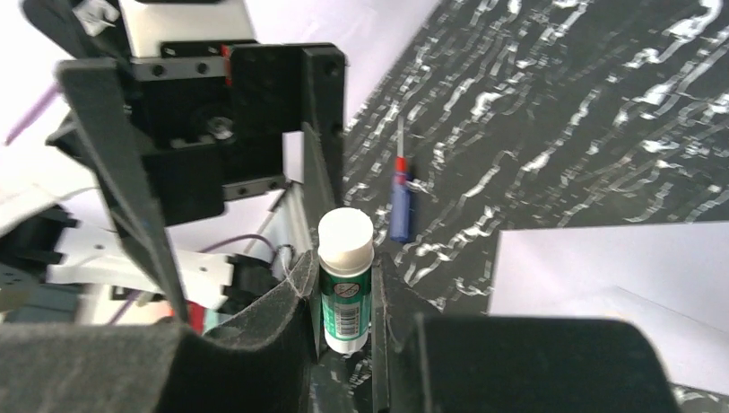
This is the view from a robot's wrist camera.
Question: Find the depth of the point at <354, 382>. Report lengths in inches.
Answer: 19.0

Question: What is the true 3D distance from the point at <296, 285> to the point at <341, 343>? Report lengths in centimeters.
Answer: 6.2

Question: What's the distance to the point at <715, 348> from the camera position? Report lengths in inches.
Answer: 9.4

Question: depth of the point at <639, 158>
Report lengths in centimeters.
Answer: 31.4

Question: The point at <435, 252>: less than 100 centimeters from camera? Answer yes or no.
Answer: Yes.

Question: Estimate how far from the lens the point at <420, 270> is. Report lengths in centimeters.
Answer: 46.4

